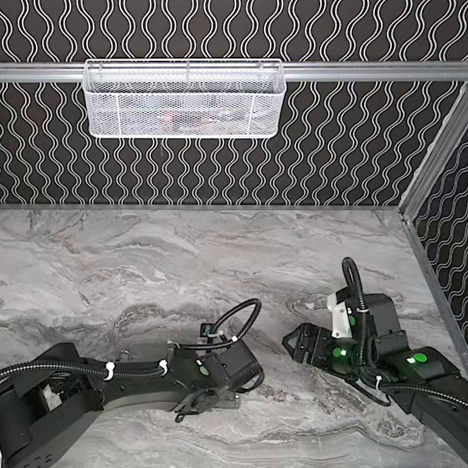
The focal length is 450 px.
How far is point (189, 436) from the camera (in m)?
0.856
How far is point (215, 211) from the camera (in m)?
1.217
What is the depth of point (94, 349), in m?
0.968
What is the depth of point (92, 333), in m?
0.992
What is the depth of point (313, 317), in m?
1.014
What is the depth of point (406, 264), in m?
1.115
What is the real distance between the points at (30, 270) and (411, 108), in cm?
96.2
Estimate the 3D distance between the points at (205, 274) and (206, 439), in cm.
38.2
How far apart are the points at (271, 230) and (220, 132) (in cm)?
35.6
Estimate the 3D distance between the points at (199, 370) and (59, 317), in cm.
46.6
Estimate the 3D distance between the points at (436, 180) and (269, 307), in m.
0.553
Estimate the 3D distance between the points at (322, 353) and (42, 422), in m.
0.464
